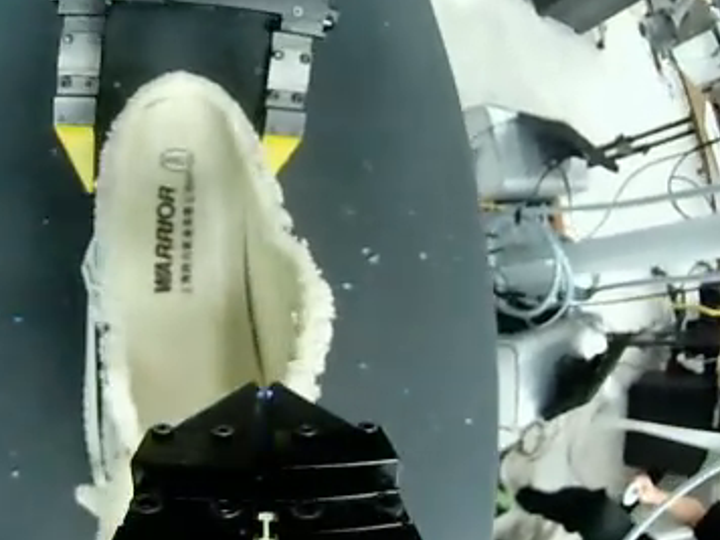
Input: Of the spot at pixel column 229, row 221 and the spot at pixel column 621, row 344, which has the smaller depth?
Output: the spot at pixel column 229, row 221
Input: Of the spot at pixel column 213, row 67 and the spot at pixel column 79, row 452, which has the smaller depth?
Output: the spot at pixel column 79, row 452
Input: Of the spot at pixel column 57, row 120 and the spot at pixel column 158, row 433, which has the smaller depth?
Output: the spot at pixel column 158, row 433
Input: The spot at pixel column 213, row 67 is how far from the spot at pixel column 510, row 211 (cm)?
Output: roughly 88.6 centimetres
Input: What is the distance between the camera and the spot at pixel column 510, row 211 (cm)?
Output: roughly 98.7 centimetres
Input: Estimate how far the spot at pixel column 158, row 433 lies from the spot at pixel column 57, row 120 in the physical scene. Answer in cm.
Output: roughly 15.0 centimetres
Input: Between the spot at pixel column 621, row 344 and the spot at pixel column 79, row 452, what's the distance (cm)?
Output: roughly 114.5 centimetres
